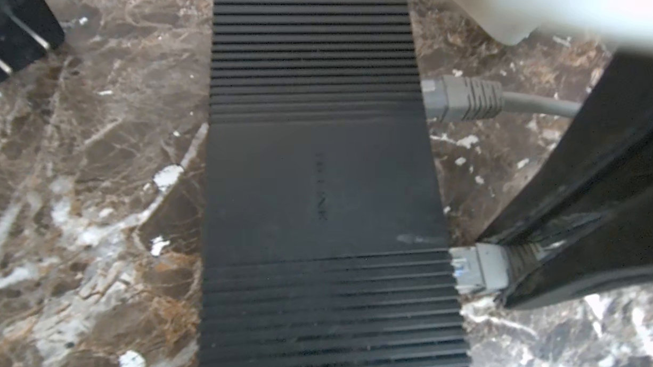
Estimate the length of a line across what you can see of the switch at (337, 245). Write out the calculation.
True size ≈ 6.4 cm
Edges: (203, 255), (448, 237)
Size in the image = √((448 - 203)² + (255 - 237)²) = 246 px
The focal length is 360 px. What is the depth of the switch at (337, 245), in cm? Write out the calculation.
Distance from the camera = focal length · true size / size in the image = 360 · 6.4 / 246 = 9.4 cm
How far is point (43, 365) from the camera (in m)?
0.098
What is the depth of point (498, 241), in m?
0.108
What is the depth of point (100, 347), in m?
0.102
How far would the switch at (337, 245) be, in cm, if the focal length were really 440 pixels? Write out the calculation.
Distance from the camera = focal length · true size / size in the image = 440 · 6.4 / 246 = 11.4 cm
